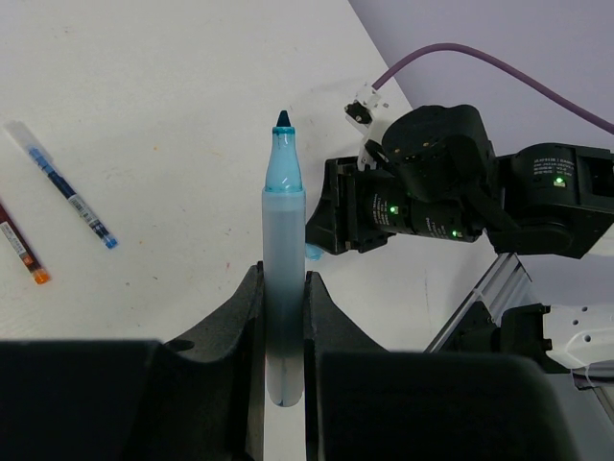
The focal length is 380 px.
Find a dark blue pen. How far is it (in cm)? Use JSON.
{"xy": [69, 195], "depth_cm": 34.2}
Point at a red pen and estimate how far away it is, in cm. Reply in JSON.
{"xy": [19, 248], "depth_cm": 30.9}
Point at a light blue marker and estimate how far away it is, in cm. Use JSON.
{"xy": [284, 279], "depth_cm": 12.1}
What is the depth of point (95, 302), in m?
0.33
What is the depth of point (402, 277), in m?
0.56
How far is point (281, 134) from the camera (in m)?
0.12
